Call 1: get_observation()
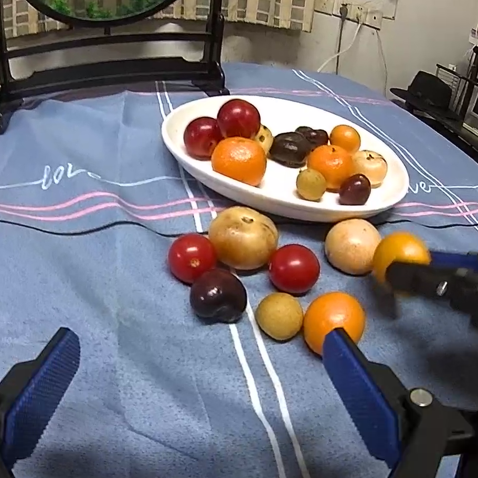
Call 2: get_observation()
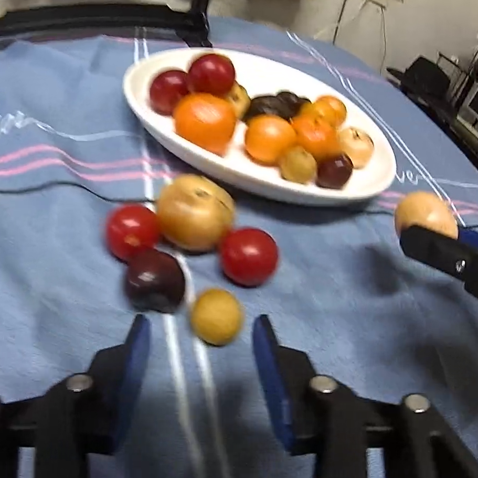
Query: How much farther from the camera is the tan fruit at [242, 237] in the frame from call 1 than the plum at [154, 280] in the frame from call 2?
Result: 52 millimetres
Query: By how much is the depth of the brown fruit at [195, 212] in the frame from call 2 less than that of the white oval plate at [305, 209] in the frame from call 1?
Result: 46 millimetres
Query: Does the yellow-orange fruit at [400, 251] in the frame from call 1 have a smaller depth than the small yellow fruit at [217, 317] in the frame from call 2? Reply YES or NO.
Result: NO
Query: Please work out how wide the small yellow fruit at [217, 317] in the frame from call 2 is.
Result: 26 millimetres
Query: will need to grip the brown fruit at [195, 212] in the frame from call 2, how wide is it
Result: 42 millimetres
